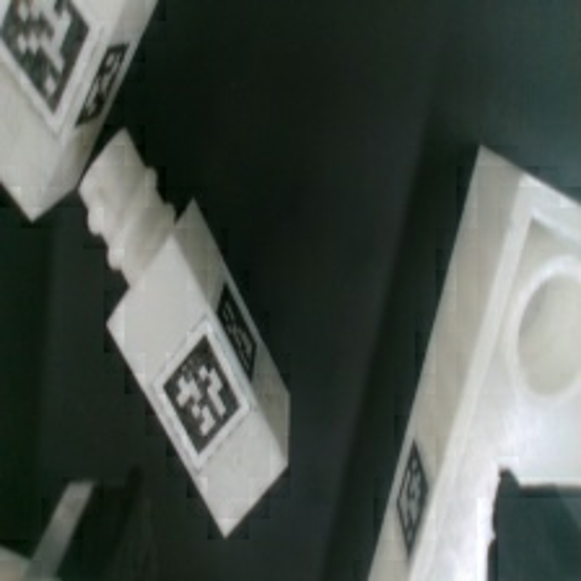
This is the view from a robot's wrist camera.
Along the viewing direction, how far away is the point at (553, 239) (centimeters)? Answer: roughly 13.7 cm
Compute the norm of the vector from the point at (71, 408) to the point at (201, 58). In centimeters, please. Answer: roughly 10.3 cm
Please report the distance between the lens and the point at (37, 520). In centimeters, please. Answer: roughly 18.9 cm
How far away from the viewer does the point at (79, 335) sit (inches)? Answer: roughly 6.8 in
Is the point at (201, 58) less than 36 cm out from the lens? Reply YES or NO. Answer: YES
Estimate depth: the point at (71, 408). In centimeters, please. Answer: roughly 17.8 cm
